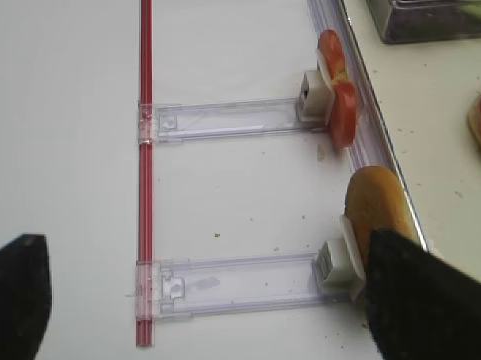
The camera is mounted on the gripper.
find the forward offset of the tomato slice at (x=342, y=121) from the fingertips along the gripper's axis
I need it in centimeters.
22.4

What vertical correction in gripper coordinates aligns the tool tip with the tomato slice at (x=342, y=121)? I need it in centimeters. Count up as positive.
-3.4

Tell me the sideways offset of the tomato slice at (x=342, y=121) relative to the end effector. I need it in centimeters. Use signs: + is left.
-9.7

